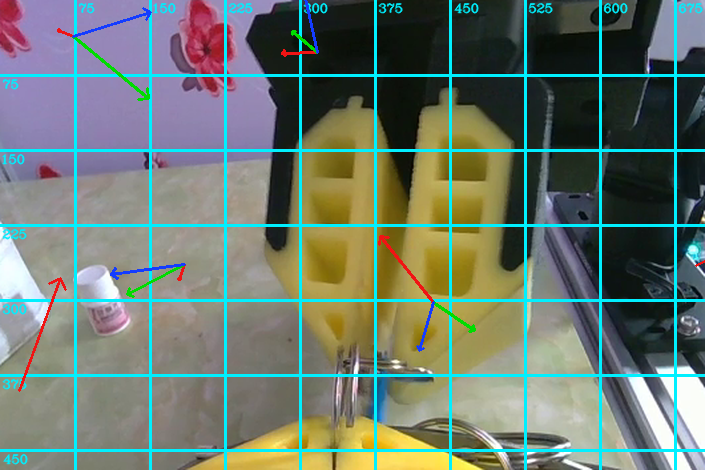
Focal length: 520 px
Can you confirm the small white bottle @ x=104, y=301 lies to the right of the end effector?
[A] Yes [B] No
B
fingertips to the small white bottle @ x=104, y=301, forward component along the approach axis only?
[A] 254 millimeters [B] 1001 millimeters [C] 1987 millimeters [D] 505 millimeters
A
